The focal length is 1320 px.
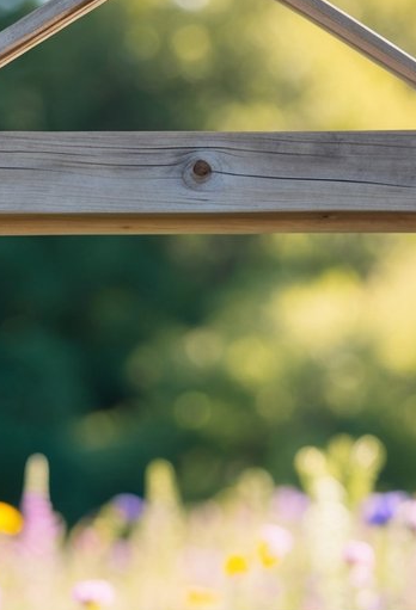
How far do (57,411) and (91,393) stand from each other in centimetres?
125

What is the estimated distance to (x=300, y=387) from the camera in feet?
40.2

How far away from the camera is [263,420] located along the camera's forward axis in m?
12.4

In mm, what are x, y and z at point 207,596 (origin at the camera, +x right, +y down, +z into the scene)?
(-1, 603, 2717)

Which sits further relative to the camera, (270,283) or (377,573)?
(270,283)

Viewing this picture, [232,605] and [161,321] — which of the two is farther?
[161,321]

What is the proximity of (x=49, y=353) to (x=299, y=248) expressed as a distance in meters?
2.95

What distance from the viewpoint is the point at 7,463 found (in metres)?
12.8

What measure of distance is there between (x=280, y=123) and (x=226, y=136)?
13.2 meters

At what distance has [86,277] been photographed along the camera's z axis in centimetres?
1480

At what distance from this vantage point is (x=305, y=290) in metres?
13.6

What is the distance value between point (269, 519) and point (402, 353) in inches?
269

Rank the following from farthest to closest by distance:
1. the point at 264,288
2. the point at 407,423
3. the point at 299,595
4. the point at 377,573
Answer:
the point at 264,288 > the point at 407,423 > the point at 299,595 > the point at 377,573

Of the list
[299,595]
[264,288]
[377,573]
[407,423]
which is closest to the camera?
[377,573]

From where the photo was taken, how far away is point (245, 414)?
41.0ft

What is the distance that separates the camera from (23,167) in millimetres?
1599

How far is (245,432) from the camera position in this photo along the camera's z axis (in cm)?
1254

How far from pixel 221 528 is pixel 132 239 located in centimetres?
1018

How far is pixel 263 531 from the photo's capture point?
3522mm

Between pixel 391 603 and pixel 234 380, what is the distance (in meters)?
9.19

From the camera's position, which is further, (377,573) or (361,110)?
(361,110)

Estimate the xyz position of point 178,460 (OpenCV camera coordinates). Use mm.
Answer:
(-286, 1517, 12868)

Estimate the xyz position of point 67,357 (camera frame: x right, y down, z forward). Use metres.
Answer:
(-1.50, 0.56, 14.13)
